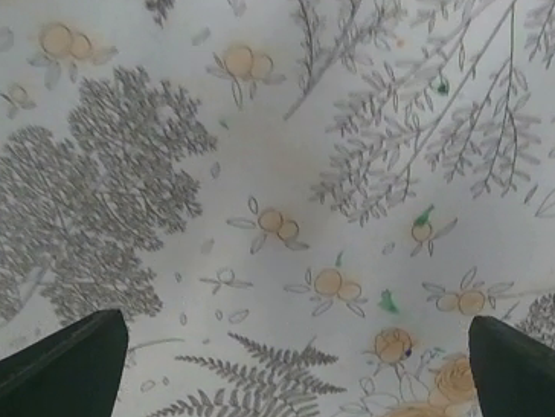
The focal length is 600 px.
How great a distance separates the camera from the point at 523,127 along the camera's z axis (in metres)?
0.211

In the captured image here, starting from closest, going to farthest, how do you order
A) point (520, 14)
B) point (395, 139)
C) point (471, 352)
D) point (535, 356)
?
point (535, 356)
point (471, 352)
point (520, 14)
point (395, 139)

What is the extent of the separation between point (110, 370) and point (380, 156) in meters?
0.124

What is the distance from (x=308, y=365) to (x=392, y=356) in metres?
0.038

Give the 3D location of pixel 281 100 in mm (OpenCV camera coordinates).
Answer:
(2, -37, 210)

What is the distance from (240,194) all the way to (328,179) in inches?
1.32

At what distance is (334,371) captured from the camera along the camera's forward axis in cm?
26.5

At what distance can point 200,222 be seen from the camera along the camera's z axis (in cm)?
23.3

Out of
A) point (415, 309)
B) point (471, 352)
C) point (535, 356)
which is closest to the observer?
point (535, 356)

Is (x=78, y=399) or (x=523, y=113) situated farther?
(x=523, y=113)

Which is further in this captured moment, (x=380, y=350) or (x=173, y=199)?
(x=380, y=350)

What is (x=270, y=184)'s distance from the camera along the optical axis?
224 mm

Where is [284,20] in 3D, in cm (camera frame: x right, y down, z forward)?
(0.2, -6.0, 19.8)

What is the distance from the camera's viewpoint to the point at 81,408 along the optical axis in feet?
0.394

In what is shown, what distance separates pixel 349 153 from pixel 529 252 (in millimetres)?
85

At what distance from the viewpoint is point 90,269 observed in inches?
9.61

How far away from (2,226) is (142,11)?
0.336ft

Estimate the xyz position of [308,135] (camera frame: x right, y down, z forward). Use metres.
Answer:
(0.011, -0.026, 0.215)

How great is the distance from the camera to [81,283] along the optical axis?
0.247 m

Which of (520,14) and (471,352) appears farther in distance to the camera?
(520,14)

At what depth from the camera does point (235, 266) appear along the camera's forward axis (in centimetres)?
24.1

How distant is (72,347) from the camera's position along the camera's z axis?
0.382 ft

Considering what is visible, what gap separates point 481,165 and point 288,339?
0.108 m
